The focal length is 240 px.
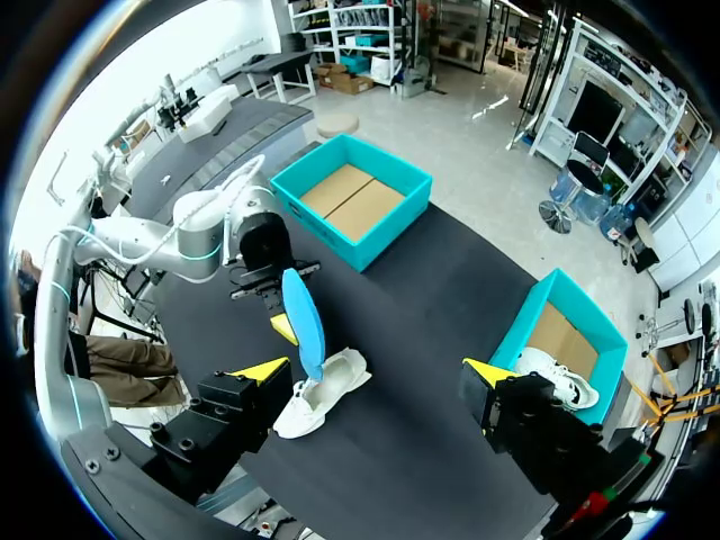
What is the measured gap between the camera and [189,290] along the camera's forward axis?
63.7 cm

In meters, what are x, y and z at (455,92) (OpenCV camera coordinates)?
(1.156, -2.756, 2.604)

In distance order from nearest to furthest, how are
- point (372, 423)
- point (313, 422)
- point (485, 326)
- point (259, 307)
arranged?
point (313, 422)
point (372, 423)
point (485, 326)
point (259, 307)

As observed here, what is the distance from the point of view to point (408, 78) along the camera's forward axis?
7.367 feet

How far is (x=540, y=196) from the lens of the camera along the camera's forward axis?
5.766 feet

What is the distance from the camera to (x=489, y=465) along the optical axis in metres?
0.409

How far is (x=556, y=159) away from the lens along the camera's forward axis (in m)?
1.788

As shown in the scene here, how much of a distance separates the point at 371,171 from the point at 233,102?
1777 mm

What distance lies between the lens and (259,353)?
0.552 m

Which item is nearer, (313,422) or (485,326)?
(313,422)

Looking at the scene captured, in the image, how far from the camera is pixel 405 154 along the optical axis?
1.968 metres

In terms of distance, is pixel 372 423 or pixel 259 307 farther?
pixel 259 307

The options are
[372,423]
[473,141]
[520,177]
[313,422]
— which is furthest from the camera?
[473,141]

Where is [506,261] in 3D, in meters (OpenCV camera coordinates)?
(0.385, -0.046, 0.631)

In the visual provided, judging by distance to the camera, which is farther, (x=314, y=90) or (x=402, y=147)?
(x=314, y=90)

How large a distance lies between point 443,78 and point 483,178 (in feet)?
9.181

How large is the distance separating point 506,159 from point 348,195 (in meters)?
2.092

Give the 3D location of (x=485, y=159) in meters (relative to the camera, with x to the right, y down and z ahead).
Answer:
(1.055, -1.155, 1.940)

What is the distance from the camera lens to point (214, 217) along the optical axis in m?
0.309

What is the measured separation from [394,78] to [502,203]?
231.0 cm

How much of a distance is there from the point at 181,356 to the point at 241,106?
180.0 cm

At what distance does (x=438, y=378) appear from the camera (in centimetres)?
51.7

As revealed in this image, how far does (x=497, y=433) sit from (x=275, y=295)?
287mm
